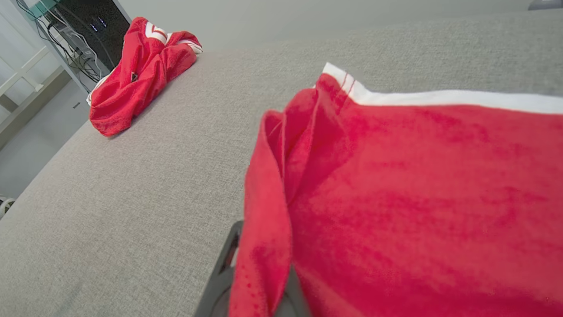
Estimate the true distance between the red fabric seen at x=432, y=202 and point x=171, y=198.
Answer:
Estimated: 186 mm.
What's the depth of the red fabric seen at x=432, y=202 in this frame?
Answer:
The camera is 138 mm from the red fabric seen at x=432, y=202.
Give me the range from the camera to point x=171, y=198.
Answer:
233 mm, roughly.
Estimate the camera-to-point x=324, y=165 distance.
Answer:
I'd say 164 mm.
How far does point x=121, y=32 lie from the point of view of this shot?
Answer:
I'd say 1298 mm.
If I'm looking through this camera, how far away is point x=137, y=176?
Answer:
Depth: 275 mm.
